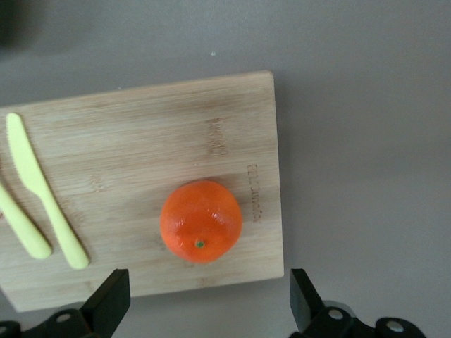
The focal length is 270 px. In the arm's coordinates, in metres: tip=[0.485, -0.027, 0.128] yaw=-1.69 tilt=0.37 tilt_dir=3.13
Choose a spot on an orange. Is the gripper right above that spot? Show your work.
Orange: pixel (201, 218)
Spot straight below the gripper: (211, 207)
Error right in the picture ≈ -0.008 m
Error up in the picture ≈ -0.007 m
Picture right, in the arm's axes = (cos(yaw), sin(yaw)) = (cos(-1.69), sin(-1.69)) = (-0.119, -0.993)
Picture up, in the arm's axes = (-sin(yaw), cos(yaw)) = (0.993, -0.119)
Move = error right × picture right + error up × picture up = -0.008 × (-0.119, -0.993) + (-0.007) × (0.993, -0.119) = (-0.006, 0.009) m
Target = tip + move = (0.485, -0.027) + (-0.006, 0.009) = (0.479, -0.018) m
Length of the move = √((-0.006)² + 0.009²) = 0.011 m
Lined up (within 0.02 m)? 0.011 < 0.02, so yes
